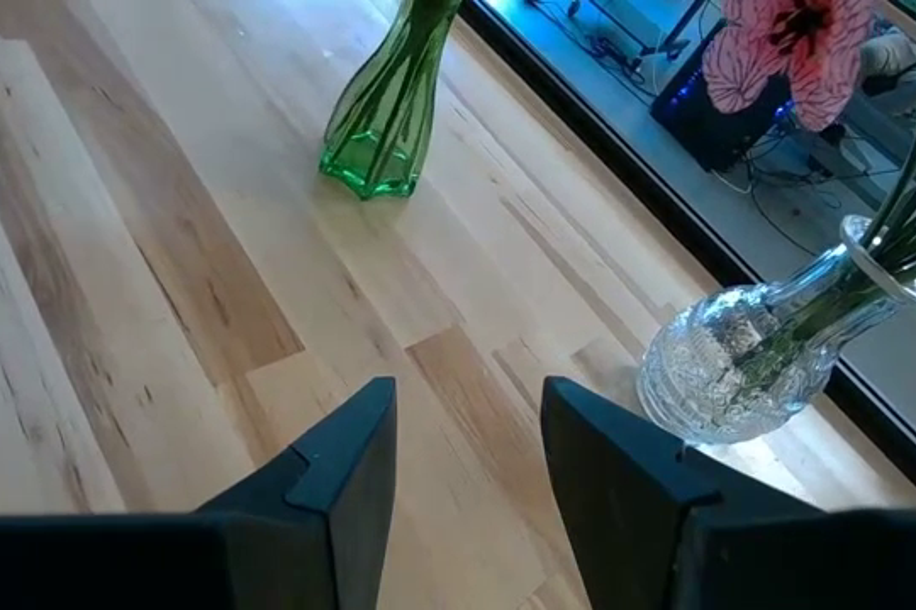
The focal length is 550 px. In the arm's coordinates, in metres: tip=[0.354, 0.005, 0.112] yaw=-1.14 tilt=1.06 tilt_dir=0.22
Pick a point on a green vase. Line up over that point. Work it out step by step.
Green vase: pixel (384, 116)
Going straight down, the gripper lands at: (339, 556)
Offset right in the image ~ -0.006 m (measured in the arm's xy plane; from this camera angle, the point appears right of the landing spot)
Offset up in the image ~ 0.209 m
Image right, in the arm's axes = (cos(yaw), sin(yaw)) = (cos(-1.14), sin(-1.14)) = (0.418, -0.909)
Image up, in the arm's axes = (-sin(yaw), cos(yaw)) = (0.909, 0.418)
Move = offset right * image right + offset up * image up = -0.006 * (0.418, -0.909) + 0.209 * (0.909, 0.418) = (0.187, 0.093) m
Target = tip + move = (0.354, 0.005) + (0.187, 0.093) = (0.541, 0.098) m
Length of the move = sqrt(0.187**2 + 0.093**2) = 0.209 m
Lined up before the move (within 0.02 m)? 0.209 >= 0.02, so no
